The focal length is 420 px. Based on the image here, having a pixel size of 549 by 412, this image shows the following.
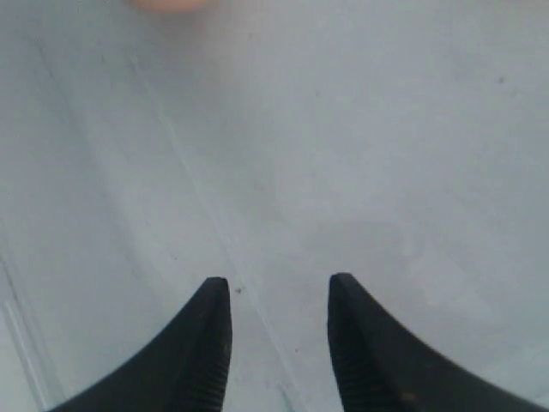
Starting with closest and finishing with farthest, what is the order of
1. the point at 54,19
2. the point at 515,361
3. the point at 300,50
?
1. the point at 515,361
2. the point at 300,50
3. the point at 54,19

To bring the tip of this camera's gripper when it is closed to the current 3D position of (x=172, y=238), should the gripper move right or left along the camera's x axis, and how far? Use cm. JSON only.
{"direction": "left", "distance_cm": 4.5}

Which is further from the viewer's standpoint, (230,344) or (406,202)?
(406,202)

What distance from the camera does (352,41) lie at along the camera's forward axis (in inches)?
6.92

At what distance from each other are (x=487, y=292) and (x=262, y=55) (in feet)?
0.423

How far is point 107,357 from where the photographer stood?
18.0cm

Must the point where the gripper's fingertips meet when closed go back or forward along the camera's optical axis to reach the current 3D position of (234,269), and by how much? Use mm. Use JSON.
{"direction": "forward", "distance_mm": 54}

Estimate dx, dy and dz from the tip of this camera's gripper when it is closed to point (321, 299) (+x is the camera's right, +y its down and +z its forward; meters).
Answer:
(0.017, 0.009, 0.045)

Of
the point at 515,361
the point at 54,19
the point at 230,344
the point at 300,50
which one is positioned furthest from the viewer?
the point at 54,19

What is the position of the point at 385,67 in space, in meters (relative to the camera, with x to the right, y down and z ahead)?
(0.046, -0.050, 0.172)

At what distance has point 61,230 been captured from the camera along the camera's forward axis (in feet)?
0.630

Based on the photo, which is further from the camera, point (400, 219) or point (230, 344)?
point (400, 219)

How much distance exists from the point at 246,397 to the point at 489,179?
0.410 feet

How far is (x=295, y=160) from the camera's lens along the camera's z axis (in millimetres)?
175

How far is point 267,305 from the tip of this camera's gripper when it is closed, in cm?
5.1

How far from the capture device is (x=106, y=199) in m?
0.191

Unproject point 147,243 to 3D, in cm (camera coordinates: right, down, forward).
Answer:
(-5.4, 2.3, 18.4)

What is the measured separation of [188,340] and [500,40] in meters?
0.158

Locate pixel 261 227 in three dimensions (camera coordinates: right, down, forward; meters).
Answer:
(-0.005, 0.015, 0.174)

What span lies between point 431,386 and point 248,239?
4.48 inches

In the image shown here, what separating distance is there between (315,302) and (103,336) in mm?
92

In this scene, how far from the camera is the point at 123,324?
0.592ft

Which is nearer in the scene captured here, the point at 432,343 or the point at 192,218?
the point at 432,343

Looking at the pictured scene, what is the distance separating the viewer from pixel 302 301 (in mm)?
167

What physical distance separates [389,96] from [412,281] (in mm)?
73

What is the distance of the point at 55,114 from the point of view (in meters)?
0.200

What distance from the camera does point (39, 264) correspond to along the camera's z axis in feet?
0.629
